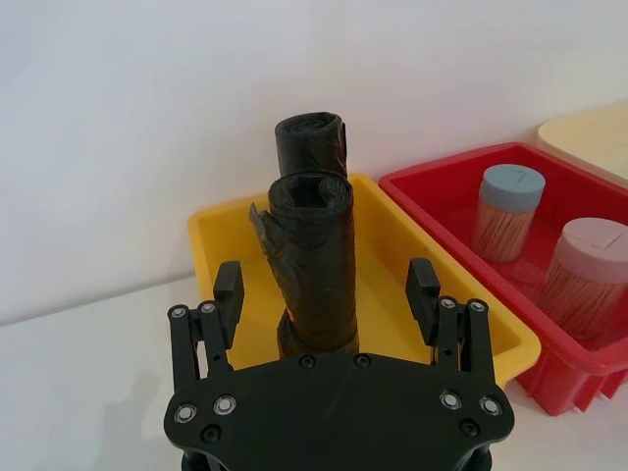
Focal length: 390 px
Prompt: Give me the depth of the garbage bag located at (x=314, y=255). I need it in millimeters.
Response: 179 millimeters

Prompt: What distance separates the garbage bag located at (x=314, y=255) from the spot at (x=562, y=355) (millimeters)?
Response: 159 millimeters

Prompt: Do you think the spot at (x=47, y=78) or the spot at (x=348, y=238) is closer to the camera?
Response: the spot at (x=348, y=238)

Prompt: Tell me the distance from the viewpoint to the spot at (x=63, y=407). I need it in millimeters.
Response: 285 millimeters

Prompt: Which is closer to the camera if you compare the spot at (x=497, y=279) and the spot at (x=562, y=355)?
Response: the spot at (x=562, y=355)

Prompt: depth from camera for the spot at (x=323, y=413)
I need it in millimeters.
Response: 103 millimeters

